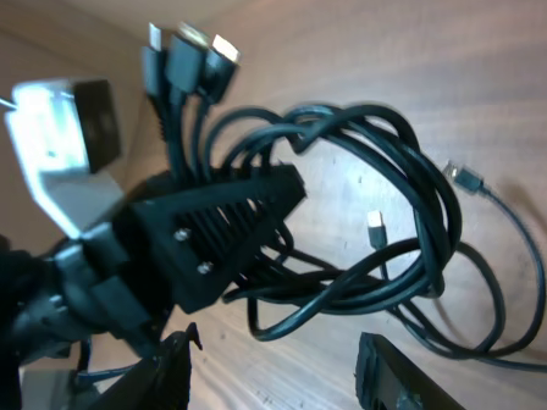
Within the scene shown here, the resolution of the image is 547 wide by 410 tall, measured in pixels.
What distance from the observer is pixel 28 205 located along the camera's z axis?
83.2 centimetres

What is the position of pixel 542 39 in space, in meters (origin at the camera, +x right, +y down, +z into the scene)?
(0.231, -0.142, 0.333)

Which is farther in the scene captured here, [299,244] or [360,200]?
[299,244]

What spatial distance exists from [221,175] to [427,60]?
1.033ft

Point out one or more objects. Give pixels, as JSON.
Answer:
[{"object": "cables", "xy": [333, 287]}]

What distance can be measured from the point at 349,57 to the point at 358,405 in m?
0.399

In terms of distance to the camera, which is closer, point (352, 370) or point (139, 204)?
point (139, 204)

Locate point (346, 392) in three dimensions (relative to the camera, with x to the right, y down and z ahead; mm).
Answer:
(76, 195, 408)

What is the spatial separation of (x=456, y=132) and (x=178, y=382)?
1.200 feet

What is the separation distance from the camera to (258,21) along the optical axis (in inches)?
25.99

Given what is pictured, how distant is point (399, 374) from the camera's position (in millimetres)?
71

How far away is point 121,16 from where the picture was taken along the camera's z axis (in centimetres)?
83.7

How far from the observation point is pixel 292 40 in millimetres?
584

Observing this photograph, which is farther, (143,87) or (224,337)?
(143,87)

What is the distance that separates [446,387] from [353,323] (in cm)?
10.7

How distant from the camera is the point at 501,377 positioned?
30.8cm

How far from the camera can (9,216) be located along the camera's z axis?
81.3 centimetres

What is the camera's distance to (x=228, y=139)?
663 millimetres
